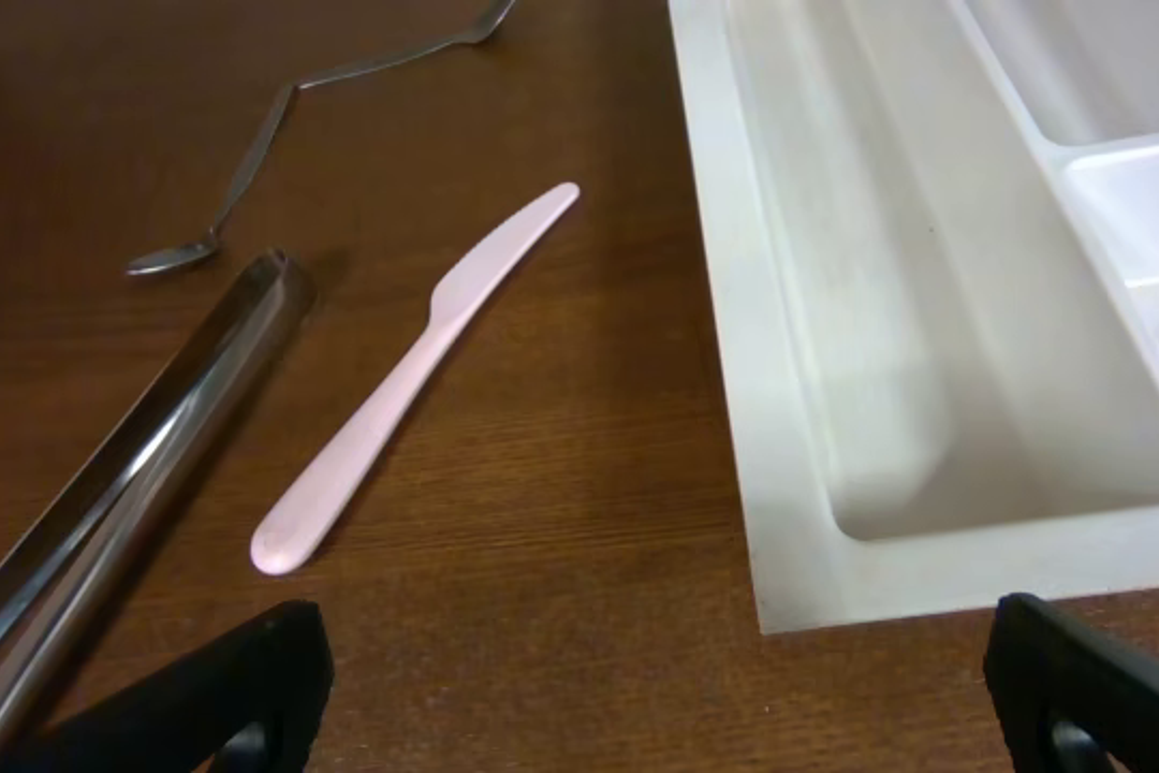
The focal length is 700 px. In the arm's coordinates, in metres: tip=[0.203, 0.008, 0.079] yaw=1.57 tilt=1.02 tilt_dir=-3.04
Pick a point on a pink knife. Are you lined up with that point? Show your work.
Pink knife: at (305, 512)
Where the gripper would land if lowered vertically: (718, 720)
Gap right in the image ~ -0.127 m
Gap up in the image ~ 0.060 m
Image right, in the arm's axes = (cos(yaw), sin(yaw)) = (cos(1.57), sin(1.57)) = (0.001, 1.000)
Image up, in the arm's axes = (-sin(yaw), cos(yaw)) = (-1.000, 0.001)
Move = gap right * image right + gap up * image up = -0.127 * (0.001, 1.000) + 0.060 * (-1.000, 0.001) = (-0.060, -0.127) m
New position = tip + move = (0.203, 0.008) + (-0.060, -0.127) = (0.143, -0.119) m
Length of the move = sqrt((-0.060)**2 + (-0.127)**2) = 0.140 m
Lined up (within 0.02 m)? 0.140 >= 0.02, so no
